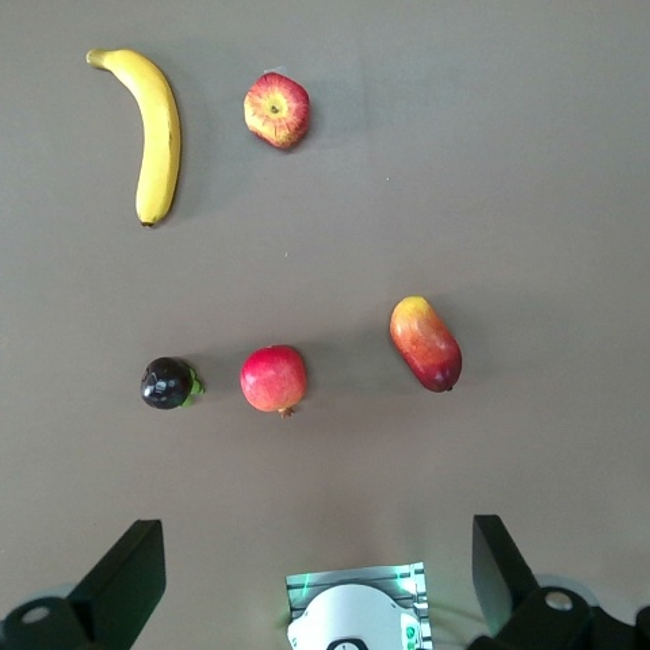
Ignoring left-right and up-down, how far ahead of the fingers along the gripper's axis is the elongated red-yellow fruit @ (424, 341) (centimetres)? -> 44.0 centimetres.
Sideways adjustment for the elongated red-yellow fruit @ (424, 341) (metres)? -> Right: 0.089 metres.
